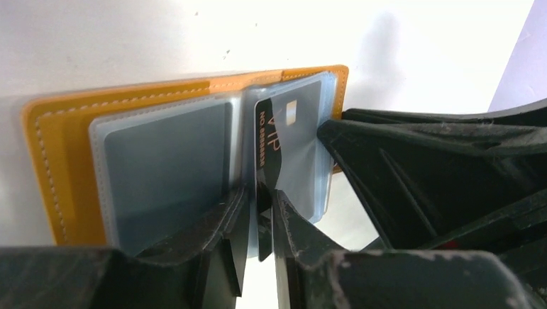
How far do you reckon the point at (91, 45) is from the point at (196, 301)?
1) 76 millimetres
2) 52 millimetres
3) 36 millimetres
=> 1
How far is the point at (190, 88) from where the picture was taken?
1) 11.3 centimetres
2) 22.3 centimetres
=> 1
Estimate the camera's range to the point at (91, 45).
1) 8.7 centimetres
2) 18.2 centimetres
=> 1
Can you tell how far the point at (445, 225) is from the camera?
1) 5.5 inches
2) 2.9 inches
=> 1
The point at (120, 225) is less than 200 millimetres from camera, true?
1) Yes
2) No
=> 1
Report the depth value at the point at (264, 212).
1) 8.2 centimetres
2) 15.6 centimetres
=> 2
